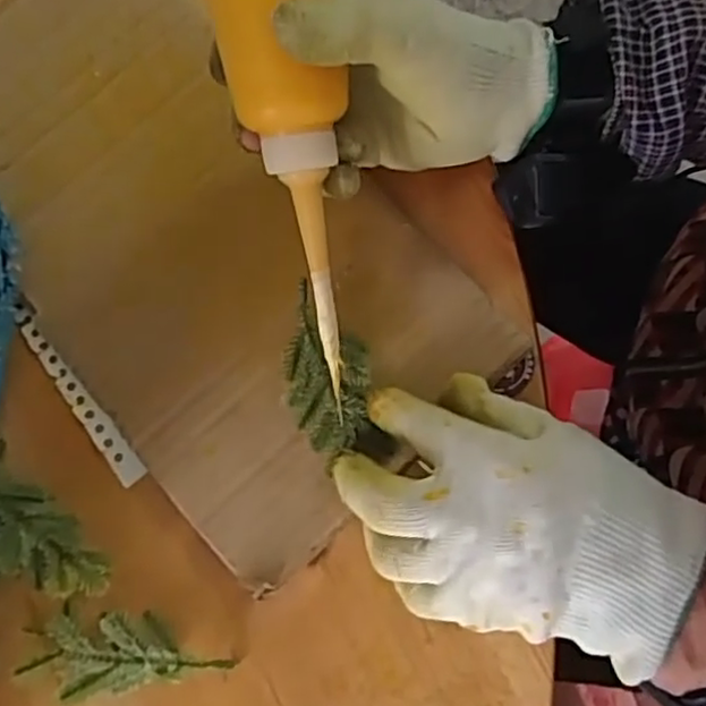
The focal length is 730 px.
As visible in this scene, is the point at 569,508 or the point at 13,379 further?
the point at 13,379

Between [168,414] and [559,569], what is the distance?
0.19m

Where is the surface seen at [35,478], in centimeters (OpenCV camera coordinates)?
(-14.8, 5.8, 36.6)

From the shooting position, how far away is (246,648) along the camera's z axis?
339 mm

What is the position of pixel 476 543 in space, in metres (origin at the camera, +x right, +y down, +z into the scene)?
(0.045, 0.069, 0.269)

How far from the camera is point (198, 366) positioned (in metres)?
0.36

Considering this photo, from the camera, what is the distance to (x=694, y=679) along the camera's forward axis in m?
0.26

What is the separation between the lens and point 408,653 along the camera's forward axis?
328mm

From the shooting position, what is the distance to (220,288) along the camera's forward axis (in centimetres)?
36.6

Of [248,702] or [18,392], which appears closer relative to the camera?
[248,702]

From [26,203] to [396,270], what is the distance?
0.19 m

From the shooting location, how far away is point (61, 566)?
33.5 centimetres

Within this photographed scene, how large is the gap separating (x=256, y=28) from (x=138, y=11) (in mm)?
161

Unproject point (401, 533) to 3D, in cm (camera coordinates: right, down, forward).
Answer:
(1.9, 6.8, 28.3)

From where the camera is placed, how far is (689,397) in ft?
1.47

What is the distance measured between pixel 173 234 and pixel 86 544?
0.492 feet

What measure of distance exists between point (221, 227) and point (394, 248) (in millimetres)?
89

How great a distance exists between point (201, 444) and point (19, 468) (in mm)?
90

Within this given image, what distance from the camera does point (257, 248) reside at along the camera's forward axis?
366 millimetres

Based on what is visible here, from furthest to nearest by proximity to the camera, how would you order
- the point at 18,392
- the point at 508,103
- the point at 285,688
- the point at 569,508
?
1. the point at 18,392
2. the point at 285,688
3. the point at 508,103
4. the point at 569,508

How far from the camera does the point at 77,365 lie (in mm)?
368

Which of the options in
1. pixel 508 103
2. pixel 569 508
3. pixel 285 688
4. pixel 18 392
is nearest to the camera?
pixel 569 508

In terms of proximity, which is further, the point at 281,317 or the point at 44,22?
the point at 44,22
